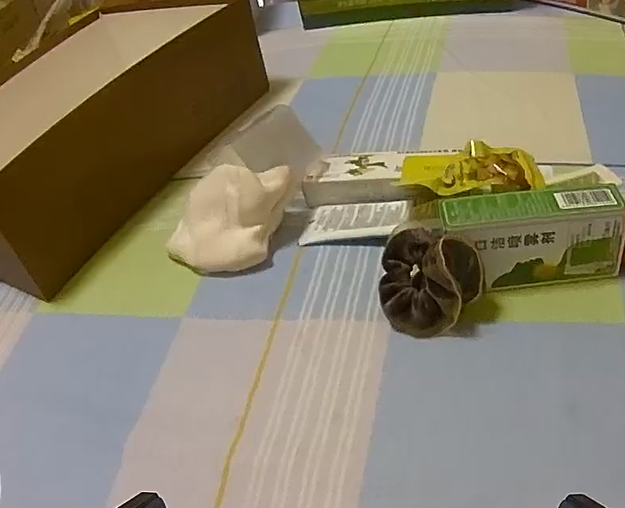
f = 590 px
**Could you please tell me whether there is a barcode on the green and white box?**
Yes, there is.

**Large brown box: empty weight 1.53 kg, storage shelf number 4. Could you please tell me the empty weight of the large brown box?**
The large brown box has an empty weight of 1.53 kg.

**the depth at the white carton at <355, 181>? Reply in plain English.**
Estimated at 448 millimeters.

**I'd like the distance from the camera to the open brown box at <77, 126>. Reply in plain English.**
Approximately 443 millimeters.

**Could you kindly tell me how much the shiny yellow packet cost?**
I'm sorry, but the photo doesn't show what the yellow packet cost.

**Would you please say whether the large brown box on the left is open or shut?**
It's open.

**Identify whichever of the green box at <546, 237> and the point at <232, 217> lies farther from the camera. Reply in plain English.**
The point at <232, 217> is more distant.

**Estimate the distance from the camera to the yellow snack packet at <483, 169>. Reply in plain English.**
I'd estimate 400 millimeters.

